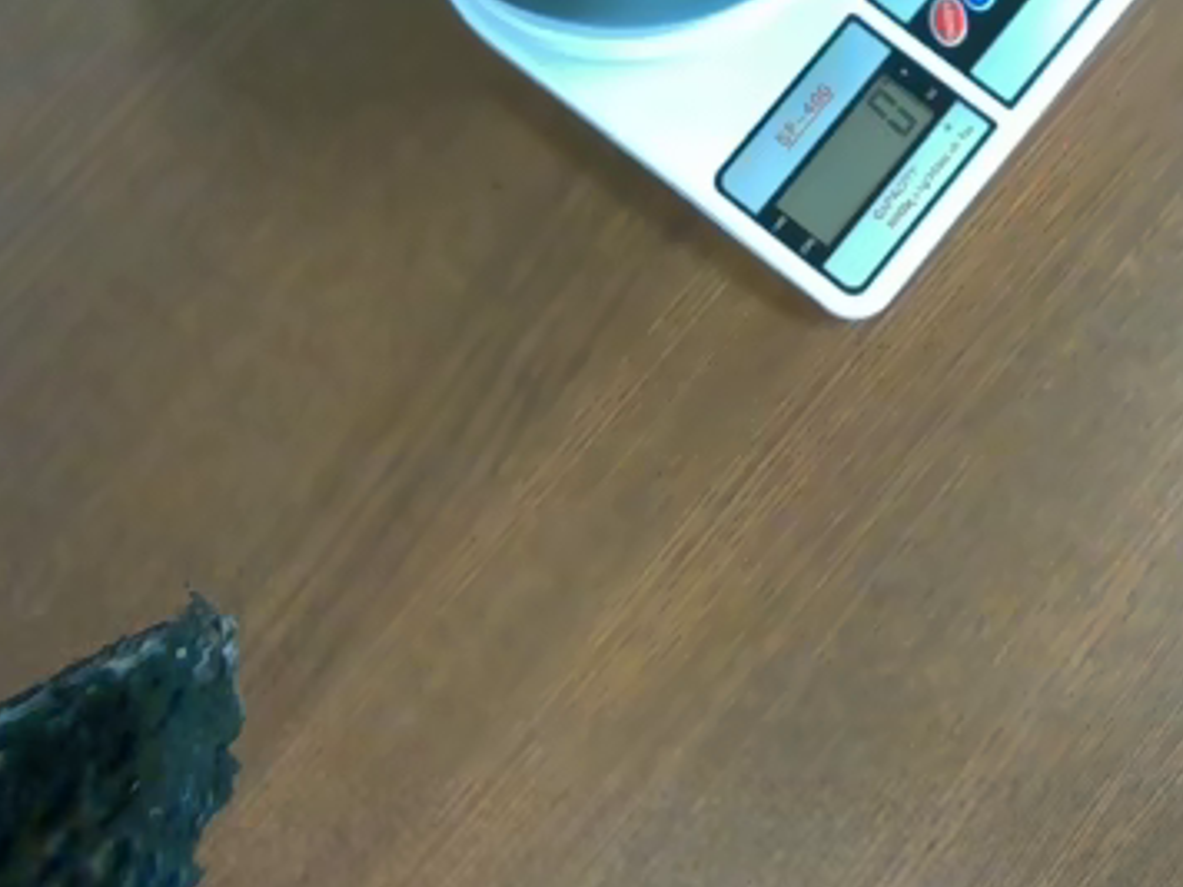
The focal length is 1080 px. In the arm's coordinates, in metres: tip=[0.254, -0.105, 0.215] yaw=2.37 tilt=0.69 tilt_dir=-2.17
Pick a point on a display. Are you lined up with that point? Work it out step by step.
Display: pixel (888, 121)
Spot straight below the gripper: (860, 600)
Offset right in the picture ≈ 0.011 m
Offset up in the picture ≈ 0.139 m
Picture right, in the arm's axes = (cos(yaw), sin(yaw)) = (cos(2.37), sin(2.37)) = (-0.717, 0.697)
Picture up, in the arm's axes = (-sin(yaw), cos(yaw)) = (-0.697, -0.717)
Move = offset right × picture right + offset up × picture up = 0.011 × (-0.717, 0.697) + 0.139 × (-0.697, -0.717) = (-0.105, -0.092) m
New position = tip + move = (0.254, -0.105) + (-0.105, -0.092) = (0.149, -0.197) m
Distance to move = √((-0.105)² + (-0.092)²) = 0.140 m
Lined up (within 0.02 m)? 0.140 ≥ 0.02, so no
